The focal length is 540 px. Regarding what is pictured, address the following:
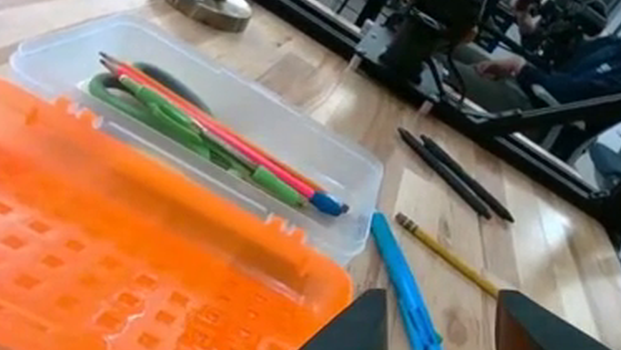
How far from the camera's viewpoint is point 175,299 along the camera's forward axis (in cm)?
26.3

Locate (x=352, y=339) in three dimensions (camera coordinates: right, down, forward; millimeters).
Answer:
(6, 25, 79)

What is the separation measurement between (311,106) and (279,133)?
0.411 feet

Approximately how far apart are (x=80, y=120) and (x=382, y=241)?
0.672 ft

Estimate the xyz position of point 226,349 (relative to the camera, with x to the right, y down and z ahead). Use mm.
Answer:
(-38, 80, 249)

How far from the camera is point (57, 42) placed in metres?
0.355

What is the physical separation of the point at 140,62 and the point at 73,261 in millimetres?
205

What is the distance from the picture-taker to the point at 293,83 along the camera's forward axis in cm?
57.0

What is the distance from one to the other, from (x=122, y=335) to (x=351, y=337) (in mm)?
176

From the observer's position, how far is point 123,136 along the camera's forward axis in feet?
1.015

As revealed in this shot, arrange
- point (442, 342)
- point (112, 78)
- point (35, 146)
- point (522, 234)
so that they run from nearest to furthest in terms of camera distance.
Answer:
point (35, 146) < point (442, 342) < point (112, 78) < point (522, 234)

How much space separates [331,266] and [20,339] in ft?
0.511

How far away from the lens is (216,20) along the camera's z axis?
58.3 cm

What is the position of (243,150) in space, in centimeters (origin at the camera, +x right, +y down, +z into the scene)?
(-4.4, -1.6, 38.4)

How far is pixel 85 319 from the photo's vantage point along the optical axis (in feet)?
0.750

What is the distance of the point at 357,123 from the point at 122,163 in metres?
0.301

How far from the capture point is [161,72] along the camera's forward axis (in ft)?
1.391

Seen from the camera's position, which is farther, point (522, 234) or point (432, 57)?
point (432, 57)

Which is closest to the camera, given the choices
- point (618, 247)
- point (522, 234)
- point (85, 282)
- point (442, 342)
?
point (85, 282)

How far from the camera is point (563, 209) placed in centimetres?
68.5

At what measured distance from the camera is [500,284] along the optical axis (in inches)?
17.22

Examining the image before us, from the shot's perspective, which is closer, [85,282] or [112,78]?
[85,282]

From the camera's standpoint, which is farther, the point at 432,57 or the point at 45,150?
the point at 432,57
